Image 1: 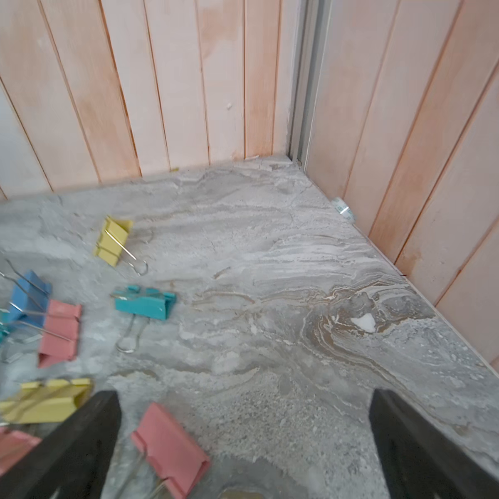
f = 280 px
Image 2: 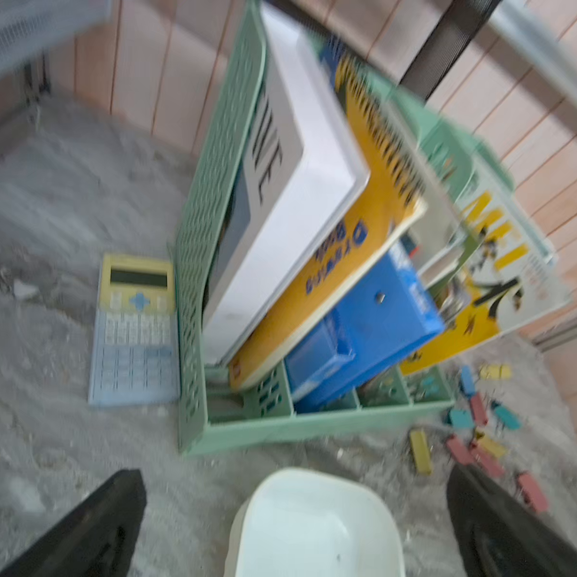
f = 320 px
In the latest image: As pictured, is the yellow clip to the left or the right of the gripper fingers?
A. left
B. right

B.

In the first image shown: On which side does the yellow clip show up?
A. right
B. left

B.

